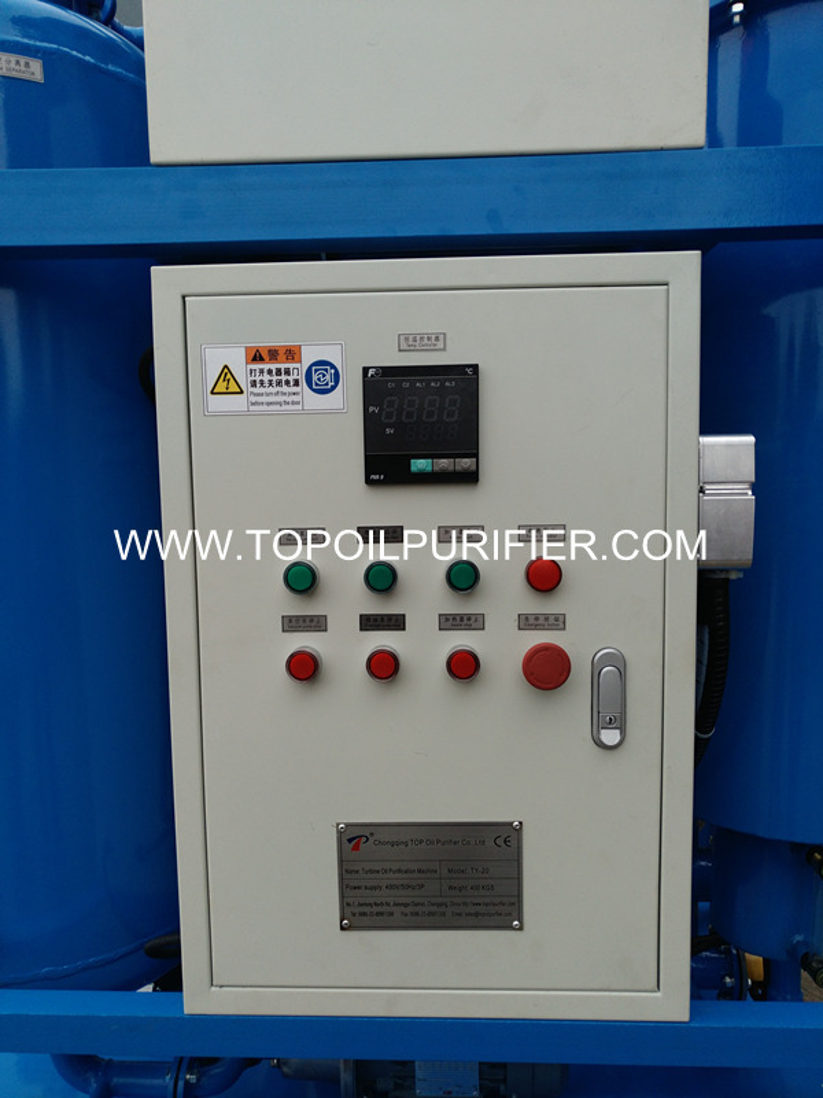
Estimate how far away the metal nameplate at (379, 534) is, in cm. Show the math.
Edge pixels: (357, 533), (403, 533)
Actual size ≈ 3.9 cm
Size in the image = 403 - 357 = 46 px
Focal length ≈ 820 px
Distance from the camera = focal length × actual size / size in the image = 820 × 3.9 / 46 = 69.5 cm
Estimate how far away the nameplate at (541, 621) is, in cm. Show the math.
Edge pixels: (517, 622), (565, 622)
Actual size ≈ 4.1 cm
Size in the image = 565 - 517 = 48 px
Distance from the camera = focal length × actual size / size in the image = 820 × 4.1 / 48 = 70.0 cm
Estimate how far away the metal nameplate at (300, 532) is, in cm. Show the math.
Edge pixels: (277, 537), (326, 536)
Actual size ≈ 4.2 cm
Size in the image = √((326 - 277)² + (537 - 536)²) = 49 px
Distance from the camera = focal length × actual size / size in the image = 820 × 4.2 / 49 = 70.3 cm
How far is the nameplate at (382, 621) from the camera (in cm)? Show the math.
Edge pixels: (358, 622), (405, 622)
Actual size ≈ 4.0 cm
Size in the image = 405 - 358 = 47 px
Distance from the camera = focal length × actual size / size in the image = 820 × 4.0 / 47 = 69.8 cm
